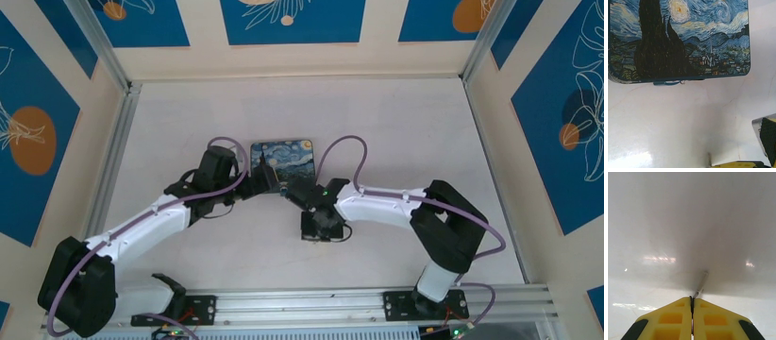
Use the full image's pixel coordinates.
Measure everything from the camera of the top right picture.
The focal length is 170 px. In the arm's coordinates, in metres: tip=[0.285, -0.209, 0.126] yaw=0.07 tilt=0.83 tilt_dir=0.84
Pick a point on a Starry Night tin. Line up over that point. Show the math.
Starry Night tin: pixel (678, 18)
Spot straight below the gripper: (613, 106)
Error right in the picture ≈ 0.029 m
Error up in the picture ≈ 0.080 m
Picture right, in the arm's axes = (cos(yaw), sin(yaw)) = (cos(0.07), sin(0.07)) = (0.998, 0.070)
Picture up, in the arm's axes = (-sin(yaw), cos(yaw)) = (-0.070, 0.998)
Move = error right × picture right + error up × picture up = 0.029 × (0.998, 0.070) + 0.080 × (-0.070, 0.998) = (0.023, 0.082) m
Goal = tip + move = (0.285, -0.209) + (0.023, 0.082) = (0.308, -0.127) m
Distance to move = √(0.023² + 0.082²) = 0.085 m
Lined up already (within 0.02 m)? 0.085 ≥ 0.02, so no
